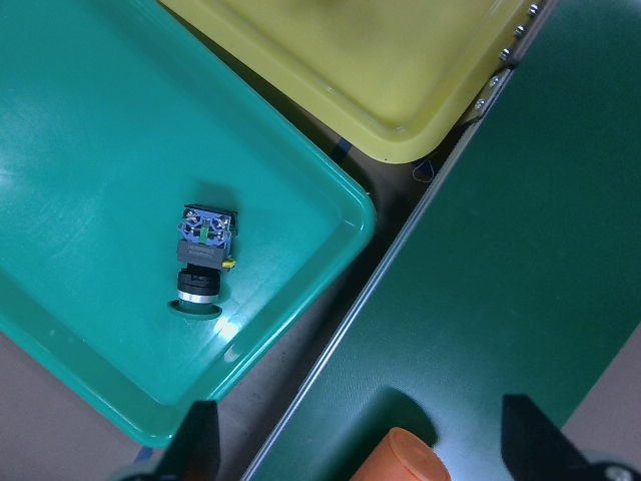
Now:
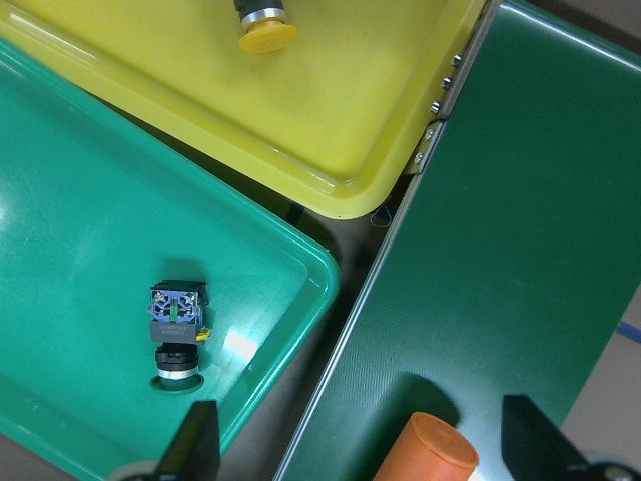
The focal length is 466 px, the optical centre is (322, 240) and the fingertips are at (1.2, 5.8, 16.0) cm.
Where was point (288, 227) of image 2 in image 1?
[334, 166]
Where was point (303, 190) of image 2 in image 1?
[353, 126]
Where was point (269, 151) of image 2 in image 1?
[323, 86]
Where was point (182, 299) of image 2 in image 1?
[214, 222]
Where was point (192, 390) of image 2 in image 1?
[210, 317]
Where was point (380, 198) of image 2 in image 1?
[427, 149]
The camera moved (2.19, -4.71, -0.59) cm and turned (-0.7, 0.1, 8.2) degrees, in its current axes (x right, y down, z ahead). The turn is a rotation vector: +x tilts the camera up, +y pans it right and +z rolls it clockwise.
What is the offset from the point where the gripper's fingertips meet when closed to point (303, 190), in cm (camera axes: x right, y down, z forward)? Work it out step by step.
Match in image 1: (353, 126)
Lens distortion: small
Corrected for the turn = (353, 126) rotated by (0.7, -0.1, -8.2) degrees = (335, 117)
Disparity in y = 117 − 190 = -73 px
Pixels from centre = 117 − 240 = -123 px
Depth = (focal length × move down − pixels from centre × move ahead) ÷ disparity = (466 × (-4.71) − (-123) × (-0.59)) ÷ (-73) = (-2194.86 − 72.57) ÷ (-73) = -2267.43 ÷ (-73) = 31.1 cm
Right of the camera = (x − centre x) × depth ÷ focal length = (303 − 322) × 31.1 ÷ 466 = -1.3 cm
Down from the camera = (y − centre y) × depth ÷ focal length = (190 − 240) × 31.1 ÷ 466 = -3.3 cm
From the fingertips = (right, down, depth) − fingertips = (-1.3, -3.3, 31.1) − (1.2, 5.8, 16.0) = (-2.5, -9.1, 15.1) cm
Between the fingers? no
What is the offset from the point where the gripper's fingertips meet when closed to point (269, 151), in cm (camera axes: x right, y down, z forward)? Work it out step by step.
Match in image 1: (323, 86)
Lens distortion: small
Corrected for the turn = (323, 86) rotated by (0.7, -0.1, -8.2) degrees = (300, 81)
Disparity in y = 81 − 151 = -70 px
Pixels from centre = 81 − 240 = -159 px
Depth = (focal length × move down − pixels from centre × move ahead) ÷ disparity = (466 × (-4.71) − (-159) × (-0.59)) ÷ (-70) = (-2194.86 − 93.81) ÷ (-70) = -2288.67 ÷ (-70) = 32.7 cm
Right of the camera = (x − centre x) × depth ÷ focal length = (269 − 322) × 32.7 ÷ 466 = -3.7 cm
Down from the camera = (y − centre y) × depth ÷ focal length = (151 − 240) × 32.7 ÷ 466 = -6.2 cm
From the fingertips = (right, down, depth) − fingertips = (-3.7, -6.2, 32.7) − (1.2, 5.8, 16.0) = (-4.9, -12.0, 16.7) cm
Between the fingers? no
